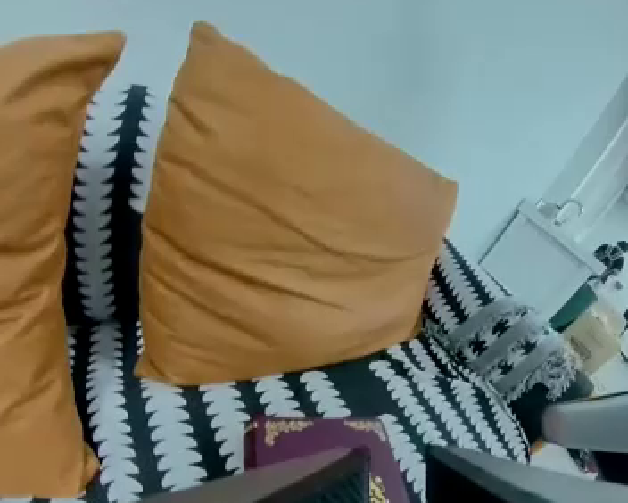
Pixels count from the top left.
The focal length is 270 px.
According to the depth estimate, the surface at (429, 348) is 0.495 m from the camera.
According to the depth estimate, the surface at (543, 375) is 0.344 m from the camera.
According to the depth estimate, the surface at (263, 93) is 0.275 m from the camera.
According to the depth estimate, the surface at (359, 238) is 0.368 m from the camera.
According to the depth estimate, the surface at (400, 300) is 0.449 m from the camera.
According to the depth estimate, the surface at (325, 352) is 0.367 m from the camera.
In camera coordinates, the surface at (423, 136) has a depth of 0.620 m.
